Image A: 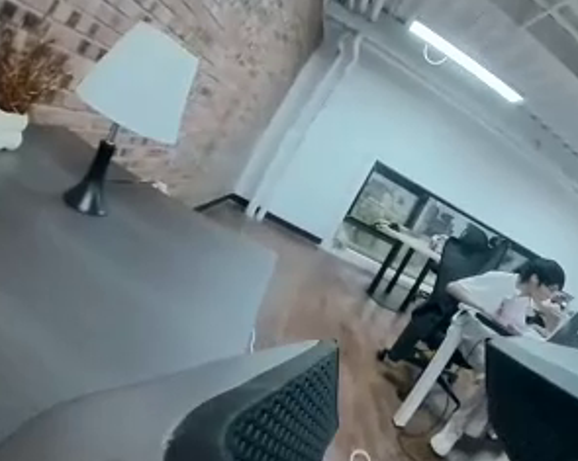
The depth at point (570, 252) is 3.3 meters.
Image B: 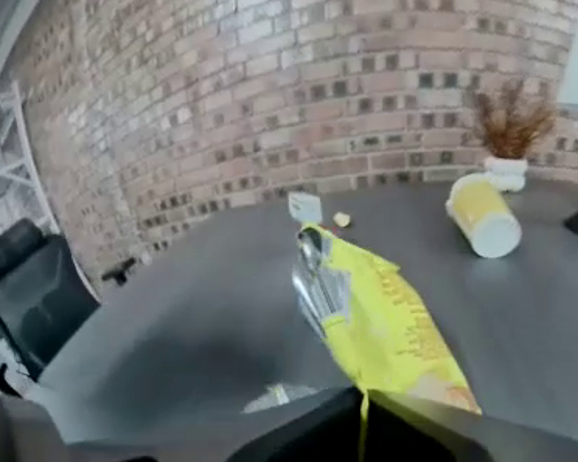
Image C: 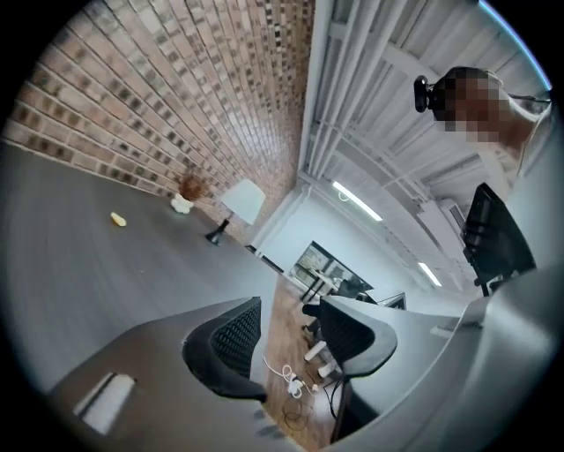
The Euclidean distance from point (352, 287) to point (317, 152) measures 2.3 meters.
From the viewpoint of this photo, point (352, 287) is 1.8 meters away.
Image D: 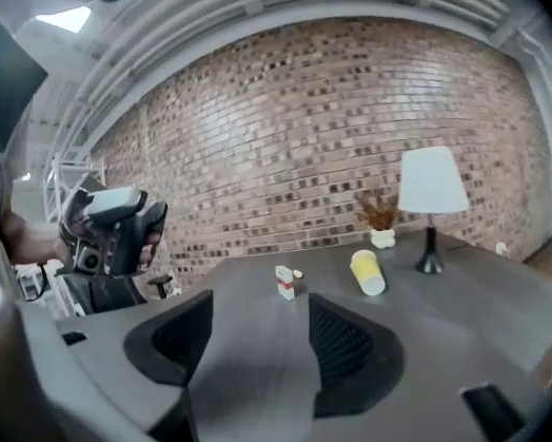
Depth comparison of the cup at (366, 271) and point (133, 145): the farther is point (133, 145).
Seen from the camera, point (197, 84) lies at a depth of 0.9 meters.
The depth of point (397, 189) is 0.8 meters.
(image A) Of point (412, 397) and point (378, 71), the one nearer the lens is point (412, 397).
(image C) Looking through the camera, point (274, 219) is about 3.9 meters away.
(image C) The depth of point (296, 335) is 1.5 meters.
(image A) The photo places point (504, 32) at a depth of 1.8 meters.
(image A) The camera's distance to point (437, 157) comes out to 3.4 meters.
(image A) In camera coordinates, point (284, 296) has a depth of 2.3 meters.
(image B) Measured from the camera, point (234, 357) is 0.2 meters away.
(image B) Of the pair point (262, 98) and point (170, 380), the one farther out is point (262, 98).
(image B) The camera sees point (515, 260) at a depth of 0.2 meters.
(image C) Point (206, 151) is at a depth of 0.8 meters.
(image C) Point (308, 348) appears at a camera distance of 1.4 meters.
